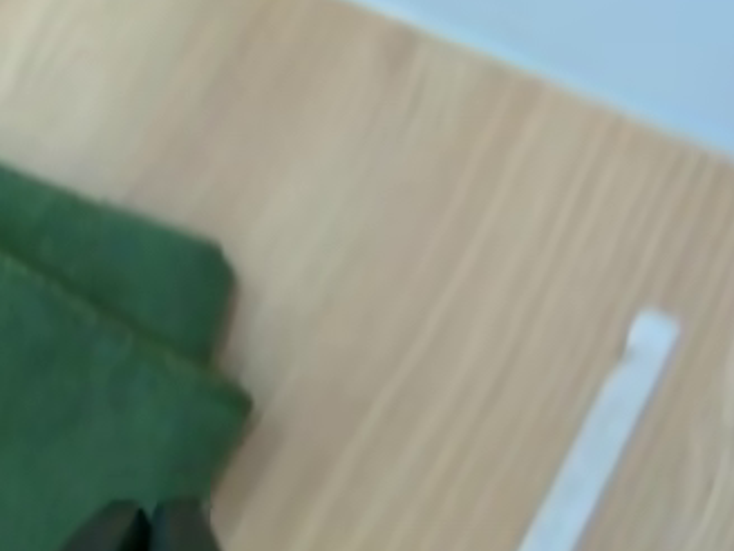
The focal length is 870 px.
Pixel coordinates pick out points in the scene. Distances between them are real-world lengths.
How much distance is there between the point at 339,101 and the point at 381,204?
0.042 m

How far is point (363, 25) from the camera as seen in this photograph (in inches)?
12.25

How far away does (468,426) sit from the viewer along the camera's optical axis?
25.7 cm

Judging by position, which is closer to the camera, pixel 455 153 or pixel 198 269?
pixel 198 269

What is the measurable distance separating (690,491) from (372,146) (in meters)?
0.141

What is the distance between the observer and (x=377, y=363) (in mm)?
264

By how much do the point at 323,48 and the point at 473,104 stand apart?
56 millimetres

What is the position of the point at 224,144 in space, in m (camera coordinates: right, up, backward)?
(-0.048, 0.044, -0.291)

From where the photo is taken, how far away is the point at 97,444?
0.781ft

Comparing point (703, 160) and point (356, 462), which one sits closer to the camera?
point (356, 462)

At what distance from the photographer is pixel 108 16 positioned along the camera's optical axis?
31.1 cm

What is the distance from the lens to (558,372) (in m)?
0.264

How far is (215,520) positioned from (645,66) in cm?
20.0

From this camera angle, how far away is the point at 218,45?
307 mm

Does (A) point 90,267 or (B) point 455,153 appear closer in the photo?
(A) point 90,267

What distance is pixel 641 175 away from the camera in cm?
29.0

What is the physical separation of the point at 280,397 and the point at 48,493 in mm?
72

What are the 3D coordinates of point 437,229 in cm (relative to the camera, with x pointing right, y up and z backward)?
(2.2, 1.4, -28.1)

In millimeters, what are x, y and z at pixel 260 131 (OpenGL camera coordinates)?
(-36, 49, -294)

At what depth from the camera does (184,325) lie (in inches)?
10.03

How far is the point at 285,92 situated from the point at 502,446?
0.138m
